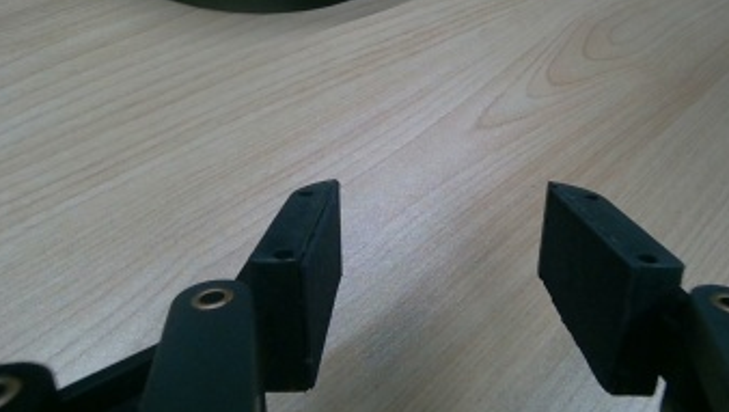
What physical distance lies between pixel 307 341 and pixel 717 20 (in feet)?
0.911

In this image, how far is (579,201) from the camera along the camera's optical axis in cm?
8.6

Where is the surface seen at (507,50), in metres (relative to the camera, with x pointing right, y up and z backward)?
(0.064, 0.069, -0.201)

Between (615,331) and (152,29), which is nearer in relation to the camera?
(615,331)

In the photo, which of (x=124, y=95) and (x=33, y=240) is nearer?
(x=33, y=240)

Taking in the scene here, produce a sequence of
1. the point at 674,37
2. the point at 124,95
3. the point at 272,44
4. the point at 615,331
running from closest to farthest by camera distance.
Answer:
the point at 615,331 < the point at 124,95 < the point at 272,44 < the point at 674,37

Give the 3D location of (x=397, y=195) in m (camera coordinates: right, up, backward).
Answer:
(0.011, 0.004, -0.150)

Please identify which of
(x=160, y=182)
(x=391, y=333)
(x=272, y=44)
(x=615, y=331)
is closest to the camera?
(x=615, y=331)

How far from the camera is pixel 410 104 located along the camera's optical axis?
17.6cm

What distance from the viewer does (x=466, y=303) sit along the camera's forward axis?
130 millimetres

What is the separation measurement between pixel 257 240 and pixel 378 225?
3.6 centimetres

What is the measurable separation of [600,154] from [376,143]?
84mm

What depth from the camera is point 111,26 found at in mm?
190

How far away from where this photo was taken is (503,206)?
151 millimetres

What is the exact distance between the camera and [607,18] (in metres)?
0.223

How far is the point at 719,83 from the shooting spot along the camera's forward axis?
7.83 inches

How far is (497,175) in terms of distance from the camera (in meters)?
0.158

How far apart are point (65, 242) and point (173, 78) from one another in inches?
2.81

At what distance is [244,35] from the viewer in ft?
0.633

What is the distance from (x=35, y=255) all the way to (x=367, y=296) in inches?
3.54

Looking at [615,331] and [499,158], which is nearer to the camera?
[615,331]

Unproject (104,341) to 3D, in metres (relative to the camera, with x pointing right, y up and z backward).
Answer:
(-0.063, -0.033, -0.119)

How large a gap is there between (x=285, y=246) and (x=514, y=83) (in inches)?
5.75
